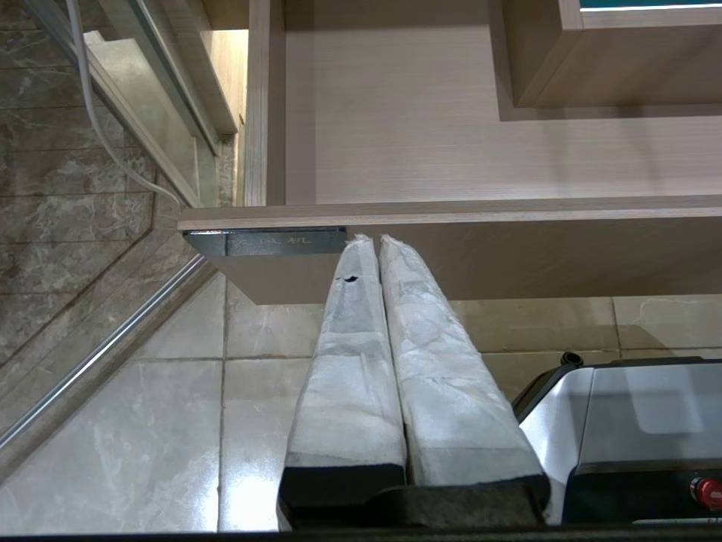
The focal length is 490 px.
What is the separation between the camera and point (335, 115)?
50.1 centimetres

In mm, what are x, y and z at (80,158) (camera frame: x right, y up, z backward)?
(-422, 169, -713)

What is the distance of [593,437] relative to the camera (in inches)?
17.76

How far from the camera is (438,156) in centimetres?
49.6

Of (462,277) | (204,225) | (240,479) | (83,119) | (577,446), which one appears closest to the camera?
(204,225)

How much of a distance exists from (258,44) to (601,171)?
349mm

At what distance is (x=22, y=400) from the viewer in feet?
2.025

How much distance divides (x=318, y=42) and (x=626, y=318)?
1.812ft

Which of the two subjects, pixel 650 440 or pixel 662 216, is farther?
pixel 650 440

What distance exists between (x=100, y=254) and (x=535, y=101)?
586mm

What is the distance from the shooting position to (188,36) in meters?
0.520

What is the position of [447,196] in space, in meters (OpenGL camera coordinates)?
(0.083, 0.073, -0.488)

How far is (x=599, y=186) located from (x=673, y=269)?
13.3 centimetres

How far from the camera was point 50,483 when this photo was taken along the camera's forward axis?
1.985 ft

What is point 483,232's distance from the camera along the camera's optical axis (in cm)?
28.7

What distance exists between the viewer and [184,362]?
2.151 feet

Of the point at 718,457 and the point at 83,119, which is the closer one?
the point at 718,457

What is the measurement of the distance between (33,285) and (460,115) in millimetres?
603

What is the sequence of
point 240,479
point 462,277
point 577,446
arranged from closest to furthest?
point 462,277 → point 577,446 → point 240,479

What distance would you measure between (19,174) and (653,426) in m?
0.857

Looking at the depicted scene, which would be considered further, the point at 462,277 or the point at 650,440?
the point at 650,440

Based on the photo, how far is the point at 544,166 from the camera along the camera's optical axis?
499 millimetres

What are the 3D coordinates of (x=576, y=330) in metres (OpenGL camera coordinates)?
(0.299, -0.082, -0.702)
